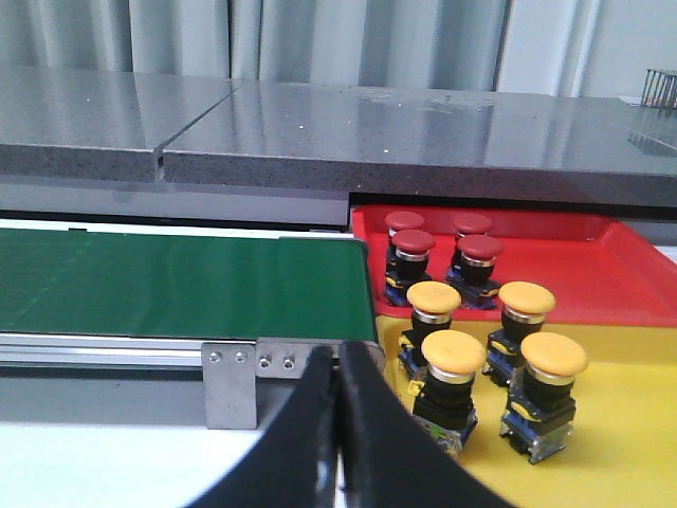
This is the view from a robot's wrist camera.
If I'm looking through this camera, how far away is the yellow tray at x=635, y=445? In cm, please. 34.8 cm
Distance between the green belt at x=159, y=282 and the spot at x=666, y=357 please
In cm, please. 40.4 cm
What's the camera depth reading for the spot at x=640, y=451? In cm, please. 34.2 cm
Estimate how far from the lens the red tray at x=592, y=265 is. In cm, please. 58.6 cm
how far away is the red tray at x=592, y=265 from the spot at x=640, y=451
In cm, please. 28.2 cm
Work out how far the spot at x=263, y=405 is from the camera's viewpoint. In cm, please. 36.4 cm
